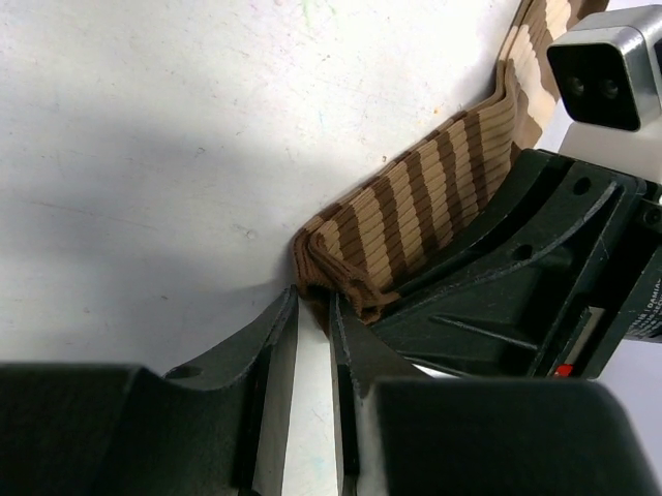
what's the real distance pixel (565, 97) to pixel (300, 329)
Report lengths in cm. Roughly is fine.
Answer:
16 cm
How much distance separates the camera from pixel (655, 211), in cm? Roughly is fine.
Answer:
15 cm
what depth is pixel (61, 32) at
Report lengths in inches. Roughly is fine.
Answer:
4 in
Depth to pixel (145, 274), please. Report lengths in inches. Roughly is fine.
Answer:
5 in
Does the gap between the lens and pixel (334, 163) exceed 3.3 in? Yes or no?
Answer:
Yes
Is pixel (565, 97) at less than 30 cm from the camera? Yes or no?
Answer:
Yes
